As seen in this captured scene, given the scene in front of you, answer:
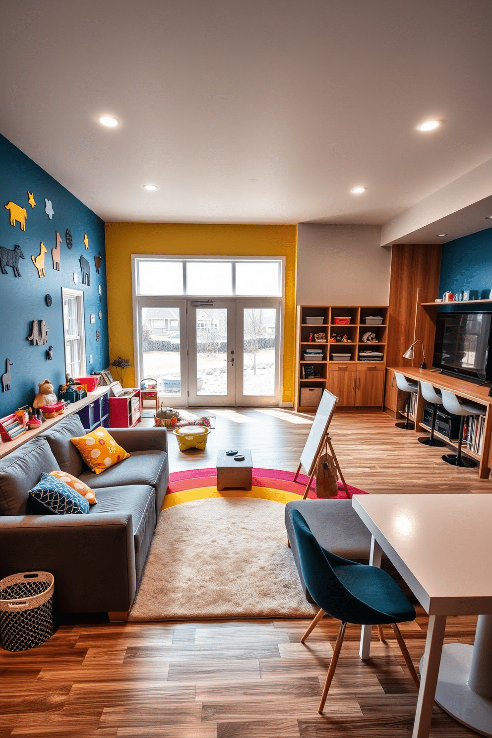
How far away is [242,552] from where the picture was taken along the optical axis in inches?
108

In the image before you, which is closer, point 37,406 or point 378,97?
point 378,97

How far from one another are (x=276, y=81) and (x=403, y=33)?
0.78 m

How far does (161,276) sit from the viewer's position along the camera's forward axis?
22.3 ft

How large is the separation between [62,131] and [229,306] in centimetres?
386

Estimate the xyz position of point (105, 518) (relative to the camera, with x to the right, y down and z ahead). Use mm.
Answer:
(-726, 772, 2057)

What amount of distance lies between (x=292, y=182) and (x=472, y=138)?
181 centimetres

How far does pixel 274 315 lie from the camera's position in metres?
6.93

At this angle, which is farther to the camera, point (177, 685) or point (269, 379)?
point (269, 379)

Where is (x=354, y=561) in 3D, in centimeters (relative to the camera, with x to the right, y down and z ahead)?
(59, 105, 216)

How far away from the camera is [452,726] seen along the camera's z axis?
160 cm

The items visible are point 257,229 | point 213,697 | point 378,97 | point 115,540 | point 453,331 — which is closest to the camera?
point 213,697

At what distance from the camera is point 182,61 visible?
238 cm

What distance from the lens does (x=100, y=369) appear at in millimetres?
6246

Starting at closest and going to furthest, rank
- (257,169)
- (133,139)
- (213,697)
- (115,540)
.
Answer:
1. (213,697)
2. (115,540)
3. (133,139)
4. (257,169)

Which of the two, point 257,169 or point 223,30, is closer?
point 223,30

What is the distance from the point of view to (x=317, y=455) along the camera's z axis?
3.35 metres

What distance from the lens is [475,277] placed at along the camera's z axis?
542 centimetres

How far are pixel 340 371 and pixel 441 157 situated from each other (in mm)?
3591

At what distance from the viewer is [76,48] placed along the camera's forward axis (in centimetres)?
226

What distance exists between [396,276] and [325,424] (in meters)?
4.28

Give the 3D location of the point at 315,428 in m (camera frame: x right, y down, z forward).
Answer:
(0.63, 0.54, 3.62)

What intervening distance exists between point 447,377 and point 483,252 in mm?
1716
